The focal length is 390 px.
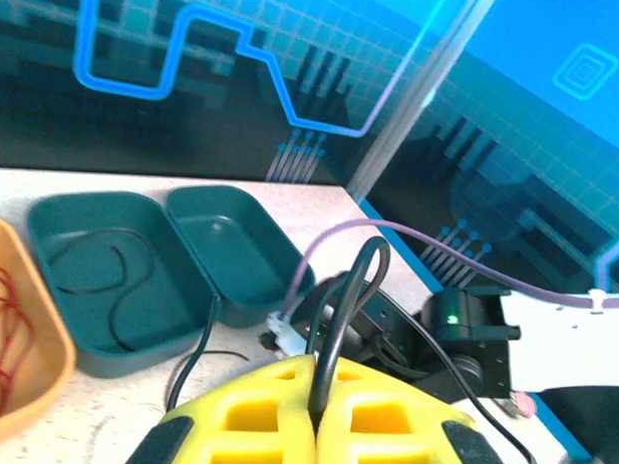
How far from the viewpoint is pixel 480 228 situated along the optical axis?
813 mm

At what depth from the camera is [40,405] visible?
0.310 m

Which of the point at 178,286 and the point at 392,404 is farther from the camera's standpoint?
the point at 178,286

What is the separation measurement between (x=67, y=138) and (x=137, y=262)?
22.5cm

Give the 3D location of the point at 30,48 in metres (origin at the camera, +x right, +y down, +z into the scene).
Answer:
(-0.347, -0.229, 0.483)

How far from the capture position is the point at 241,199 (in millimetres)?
670

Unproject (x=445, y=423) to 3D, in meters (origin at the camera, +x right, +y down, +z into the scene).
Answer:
(0.022, 0.030, 0.061)

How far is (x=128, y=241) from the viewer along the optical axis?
1.813 ft

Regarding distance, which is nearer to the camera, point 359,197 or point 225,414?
point 225,414

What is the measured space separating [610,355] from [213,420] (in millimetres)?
296

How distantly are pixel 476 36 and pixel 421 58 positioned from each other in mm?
113

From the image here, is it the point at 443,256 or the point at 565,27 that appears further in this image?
the point at 443,256

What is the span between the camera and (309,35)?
2.197 feet

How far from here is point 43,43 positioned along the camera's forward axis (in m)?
0.486

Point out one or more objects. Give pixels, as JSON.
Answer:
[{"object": "black cable", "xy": [336, 315]}]

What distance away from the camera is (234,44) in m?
0.614

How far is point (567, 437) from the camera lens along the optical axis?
2.266 ft

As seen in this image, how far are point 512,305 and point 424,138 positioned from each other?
0.674 metres
